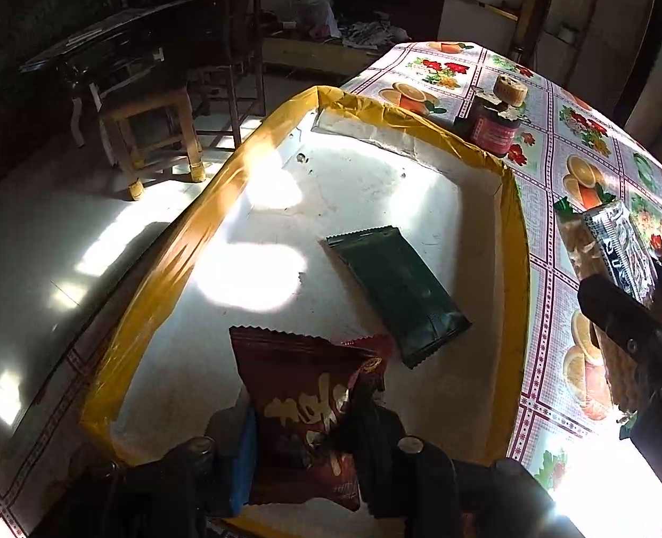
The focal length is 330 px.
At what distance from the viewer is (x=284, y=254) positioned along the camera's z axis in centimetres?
20.7

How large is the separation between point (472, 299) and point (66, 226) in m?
1.704

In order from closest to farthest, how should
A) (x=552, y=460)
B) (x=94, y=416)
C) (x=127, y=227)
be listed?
1. (x=94, y=416)
2. (x=552, y=460)
3. (x=127, y=227)

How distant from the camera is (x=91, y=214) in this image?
1.242 meters

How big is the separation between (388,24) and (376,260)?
2.366 metres

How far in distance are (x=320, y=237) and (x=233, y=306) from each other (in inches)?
2.93

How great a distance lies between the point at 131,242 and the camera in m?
1.171

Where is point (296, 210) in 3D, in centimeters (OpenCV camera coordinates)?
(-2.4, -4.2, 22.9)

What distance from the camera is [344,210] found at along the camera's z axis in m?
0.236

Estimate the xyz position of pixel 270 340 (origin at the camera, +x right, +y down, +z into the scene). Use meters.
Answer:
(-0.021, 0.024, 0.108)

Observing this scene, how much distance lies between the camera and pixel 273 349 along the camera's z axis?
107mm

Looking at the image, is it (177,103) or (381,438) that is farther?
(177,103)

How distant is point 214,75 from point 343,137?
52.57 inches

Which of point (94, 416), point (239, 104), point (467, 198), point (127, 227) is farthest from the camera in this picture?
point (239, 104)

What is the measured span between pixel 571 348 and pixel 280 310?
21.4 centimetres

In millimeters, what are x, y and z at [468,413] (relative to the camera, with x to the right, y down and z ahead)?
(79, 79, 160)

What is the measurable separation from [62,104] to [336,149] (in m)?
2.584

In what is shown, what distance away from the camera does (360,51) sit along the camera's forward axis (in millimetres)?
1683

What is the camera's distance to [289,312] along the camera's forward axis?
0.611 ft

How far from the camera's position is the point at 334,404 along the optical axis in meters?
0.097

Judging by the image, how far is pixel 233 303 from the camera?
0.602ft

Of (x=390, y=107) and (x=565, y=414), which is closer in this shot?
(x=565, y=414)
